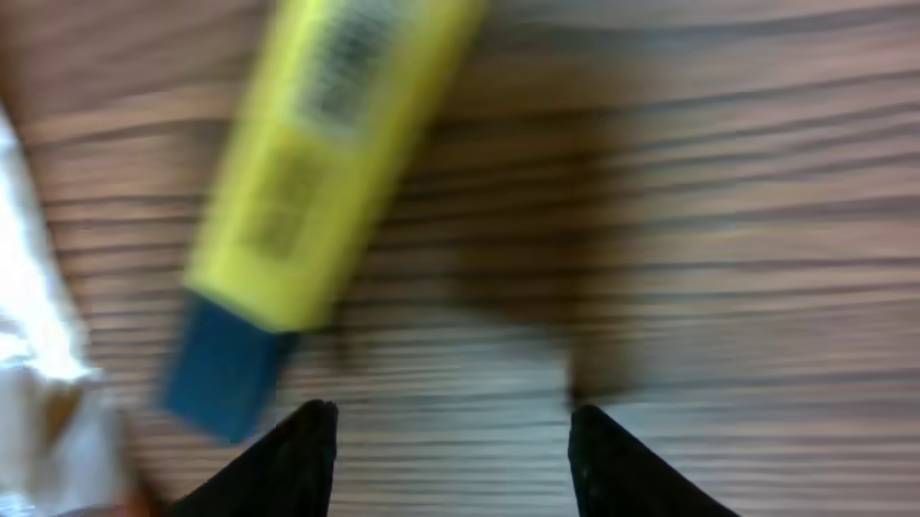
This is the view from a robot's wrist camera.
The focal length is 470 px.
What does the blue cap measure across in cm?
2.1
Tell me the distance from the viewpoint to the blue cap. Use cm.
9.4
